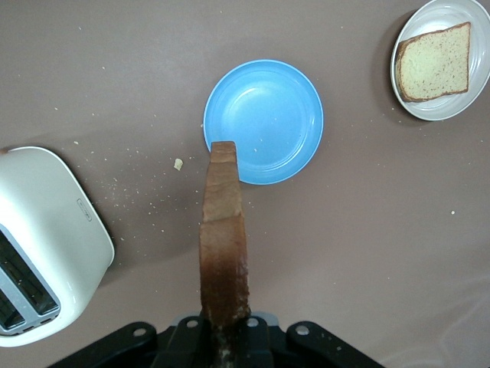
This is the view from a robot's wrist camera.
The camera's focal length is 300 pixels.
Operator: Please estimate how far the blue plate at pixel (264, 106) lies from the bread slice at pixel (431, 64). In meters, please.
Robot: It comes to 0.29 meters.
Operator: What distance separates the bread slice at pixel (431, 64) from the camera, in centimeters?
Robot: Maybe 50 centimeters.
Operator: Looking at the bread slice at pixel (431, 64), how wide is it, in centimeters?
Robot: 13 centimeters, roughly.
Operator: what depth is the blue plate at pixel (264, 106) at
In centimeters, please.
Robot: 49 centimeters, roughly.
